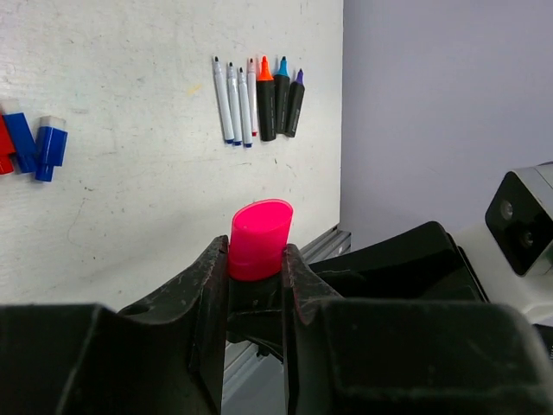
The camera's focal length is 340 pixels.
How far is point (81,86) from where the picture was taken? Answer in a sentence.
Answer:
From where the picture was taken, point (81,86) is about 22.9 centimeters away.
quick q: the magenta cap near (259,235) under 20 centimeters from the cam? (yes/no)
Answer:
yes
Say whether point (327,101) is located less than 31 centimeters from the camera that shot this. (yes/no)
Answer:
no
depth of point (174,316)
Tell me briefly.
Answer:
The scene depth at point (174,316) is 7.0 centimeters.
